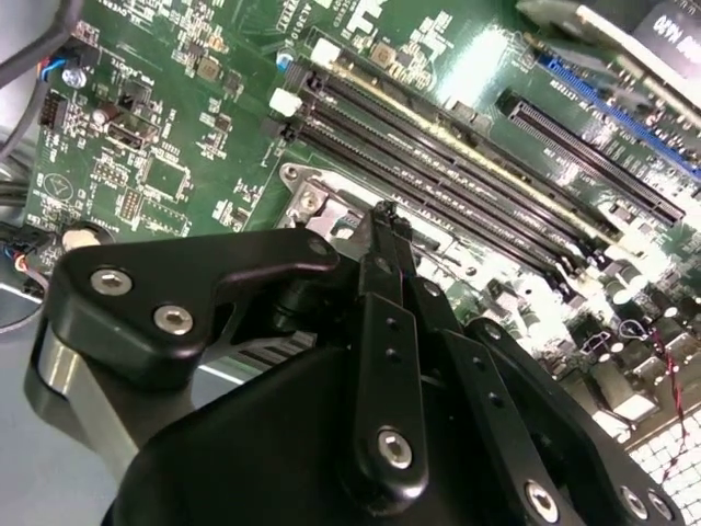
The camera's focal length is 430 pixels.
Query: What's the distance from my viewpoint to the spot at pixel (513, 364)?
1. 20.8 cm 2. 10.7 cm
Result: 2
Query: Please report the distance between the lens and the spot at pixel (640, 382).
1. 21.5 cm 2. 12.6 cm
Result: 1
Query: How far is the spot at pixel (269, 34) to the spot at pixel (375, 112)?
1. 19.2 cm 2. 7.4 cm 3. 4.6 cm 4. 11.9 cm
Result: 3
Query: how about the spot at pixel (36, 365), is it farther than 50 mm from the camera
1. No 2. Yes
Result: 2
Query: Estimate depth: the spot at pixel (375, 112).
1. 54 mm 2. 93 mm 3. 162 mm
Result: 3
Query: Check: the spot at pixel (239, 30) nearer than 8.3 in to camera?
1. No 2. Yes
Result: 2
